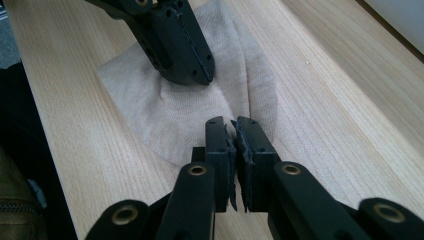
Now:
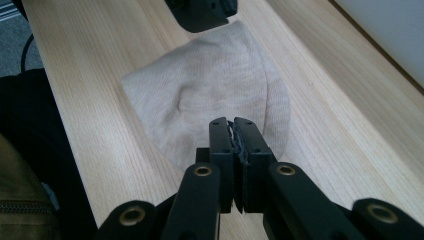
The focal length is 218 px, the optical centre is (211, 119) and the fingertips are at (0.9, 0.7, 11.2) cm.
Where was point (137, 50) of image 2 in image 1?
[119, 33]
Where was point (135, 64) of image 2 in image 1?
[116, 47]
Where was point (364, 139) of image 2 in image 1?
[367, 122]
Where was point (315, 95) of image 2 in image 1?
[313, 75]
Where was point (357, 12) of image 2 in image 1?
out of view
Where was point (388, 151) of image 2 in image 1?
[395, 135]
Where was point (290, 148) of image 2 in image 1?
[285, 134]
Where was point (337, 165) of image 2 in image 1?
[337, 151]
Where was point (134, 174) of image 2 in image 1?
[113, 164]
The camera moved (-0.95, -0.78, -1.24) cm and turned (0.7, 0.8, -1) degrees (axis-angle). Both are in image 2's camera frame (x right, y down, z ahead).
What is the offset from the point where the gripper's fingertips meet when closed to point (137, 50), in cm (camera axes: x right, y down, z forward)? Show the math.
Match in image 1: (119, 33)
Lens distortion: small
Corrected for the turn = (119, 33) rotated by (-0.7, -0.8, 1) degrees = (117, 34)
Shift in x = 117 - 137 = -20 px
Pixels from centre = 117 - 211 = -94 px
Depth = (focal length · move right - pixels from centre · move ahead) / shift = (218 · (-0.95) - (-94) · (-1.24)) / (-20) = (-207.1 - 116.56) / (-20) = -323.66 / (-20) = 16.2 cm
Right of the camera = (x - centre x) · depth / focal length = (137 - 211) · 16.2 / 218 = -5.5 cm
Down from the camera = (y - centre y) · depth / focal length = (50 - 119) · 16.2 / 218 = -5.1 cm
From the fingertips = (right, down, depth) - fingertips = (-5.5, -5.1, 16.2) - (0.9, 0.7, 11.2) = (-6.4, -5.8, 5.0) cm
Would the fingertips close on that exact spot? no
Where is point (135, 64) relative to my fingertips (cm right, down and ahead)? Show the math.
Match in image 1: (116, 47)
Lens distortion: small
Corrected for the turn = (116, 47) rotated by (-0.7, -0.8, 1) degrees = (114, 48)
Shift in x = 114 - 135 = -21 px
Pixels from centre = 114 - 211 = -97 px
Depth = (focal length · move right - pixels from centre · move ahead) / shift = (218 · (-0.95) - (-97) · (-1.24)) / (-21) = (-207.1 - 120.28) / (-21) = -327.38 / (-21) = 15.6 cm
Right of the camera = (x - centre x) · depth / focal length = (135 - 211) · 15.6 / 218 = -5.4 cm
Down from the camera = (y - centre y) · depth / focal length = (64 - 119) · 15.6 / 218 = -3.9 cm
From the fingertips = (right, down, depth) - fingertips = (-5.4, -3.9, 15.6) - (0.9, 0.7, 11.2) = (-6.3, -4.6, 4.4) cm
Would the fingertips close on that exact spot? no
